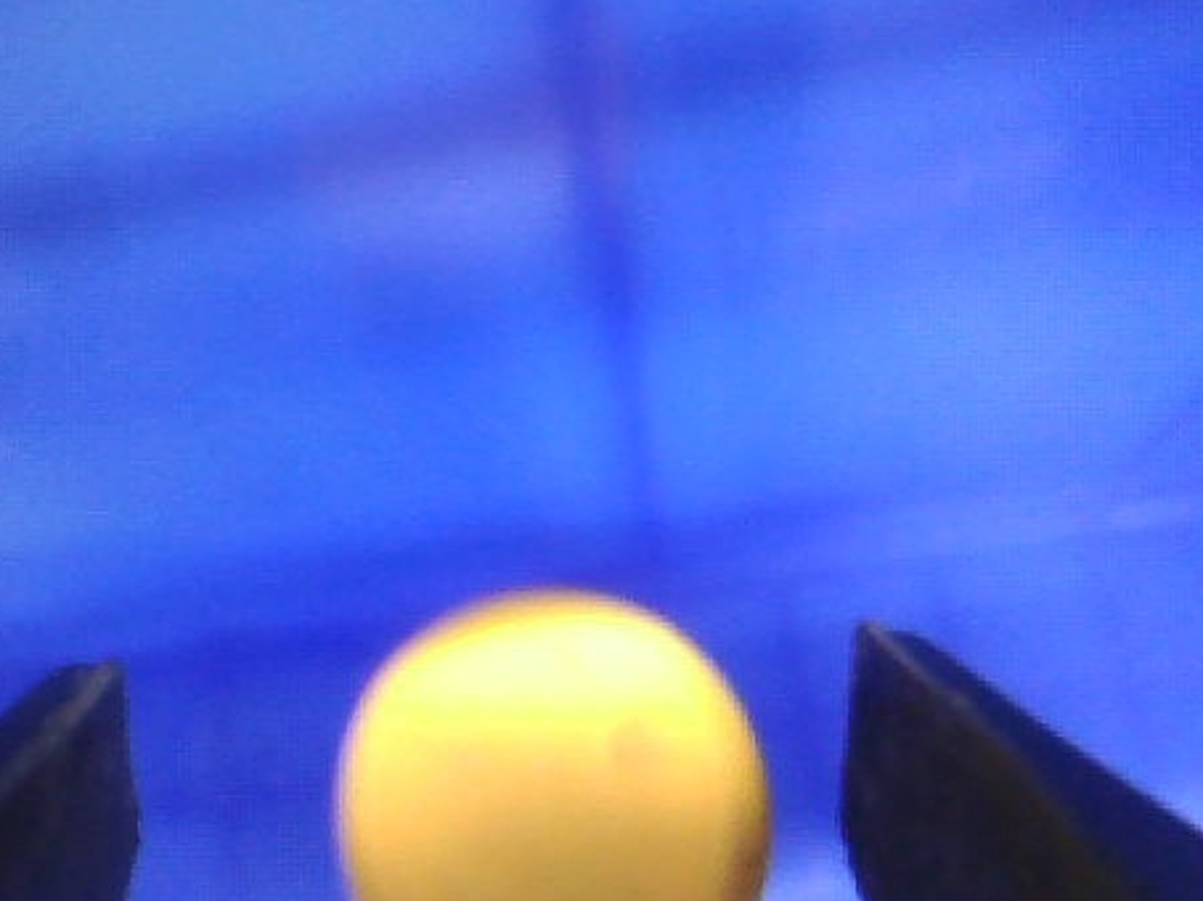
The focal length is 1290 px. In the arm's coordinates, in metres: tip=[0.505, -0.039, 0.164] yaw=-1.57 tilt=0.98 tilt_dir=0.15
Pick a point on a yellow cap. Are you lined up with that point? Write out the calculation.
Yellow cap: pixel (555, 822)
Spot straight below the gripper: (487, 744)
Error right in the image ≈ 0.007 m
Error up in the image ≈ -0.008 m
Image right, in the arm's axes = (cos(yaw), sin(yaw)) = (cos(-1.57), sin(-1.57)) = (0.001, -1.000)
Image up, in the arm's axes = (-sin(yaw), cos(yaw)) = (1.000, 0.001)
Move = error right × image right + error up × image up = 0.007 × (0.001, -1.000) + (-0.008) × (1.000, 0.001) = (-0.008, -0.007) m
Goal = tip + move = (0.505, -0.039) + (-0.008, -0.007) = (0.497, -0.046) m
Distance to move = √((-0.008)² + (-0.007)²) = 0.011 m
Lined up (within 0.02 m)? 0.011 < 0.02, so yes
